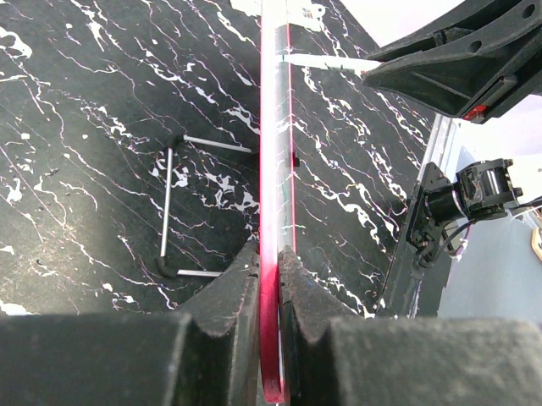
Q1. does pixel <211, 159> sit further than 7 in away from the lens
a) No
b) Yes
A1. b)

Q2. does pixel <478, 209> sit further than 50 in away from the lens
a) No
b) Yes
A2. a)

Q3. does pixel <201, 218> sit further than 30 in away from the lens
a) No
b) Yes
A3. a)

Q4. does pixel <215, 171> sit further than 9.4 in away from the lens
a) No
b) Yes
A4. b)

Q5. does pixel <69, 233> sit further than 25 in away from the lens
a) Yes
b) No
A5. b)

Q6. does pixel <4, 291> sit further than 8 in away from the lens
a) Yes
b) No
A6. a)

